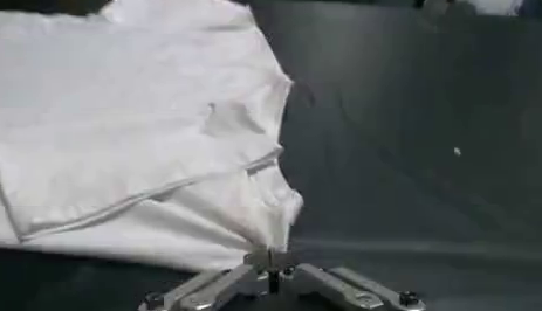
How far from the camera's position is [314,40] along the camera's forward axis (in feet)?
1.583

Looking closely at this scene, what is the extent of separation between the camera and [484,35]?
52.1 centimetres

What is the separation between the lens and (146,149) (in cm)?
28.3

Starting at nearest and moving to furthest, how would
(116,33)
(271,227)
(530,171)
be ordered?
1. (271,227)
2. (530,171)
3. (116,33)

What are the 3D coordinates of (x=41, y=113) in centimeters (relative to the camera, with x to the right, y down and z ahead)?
(-19.8, -3.6, 31.9)

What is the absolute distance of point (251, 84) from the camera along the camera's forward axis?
374 mm

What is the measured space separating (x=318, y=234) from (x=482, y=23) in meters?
0.472

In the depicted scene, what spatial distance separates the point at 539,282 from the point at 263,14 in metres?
0.449

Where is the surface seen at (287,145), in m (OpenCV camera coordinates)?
(0.013, -0.008, 0.315)

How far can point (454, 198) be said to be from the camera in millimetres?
280

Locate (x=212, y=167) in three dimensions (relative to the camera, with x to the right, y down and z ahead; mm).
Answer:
(-41, 9, 264)

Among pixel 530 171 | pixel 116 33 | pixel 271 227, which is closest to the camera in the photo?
pixel 271 227

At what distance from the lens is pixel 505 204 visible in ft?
0.913

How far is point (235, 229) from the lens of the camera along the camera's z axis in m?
0.225

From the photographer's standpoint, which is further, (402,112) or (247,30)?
(247,30)

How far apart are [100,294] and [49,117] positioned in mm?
182

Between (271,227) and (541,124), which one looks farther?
(541,124)

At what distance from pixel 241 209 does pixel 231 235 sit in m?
0.018

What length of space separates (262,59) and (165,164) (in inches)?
7.99

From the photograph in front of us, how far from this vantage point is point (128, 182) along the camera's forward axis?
0.818ft

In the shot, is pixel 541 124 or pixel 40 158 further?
pixel 541 124

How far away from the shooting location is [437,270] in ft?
0.756

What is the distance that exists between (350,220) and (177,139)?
142 mm
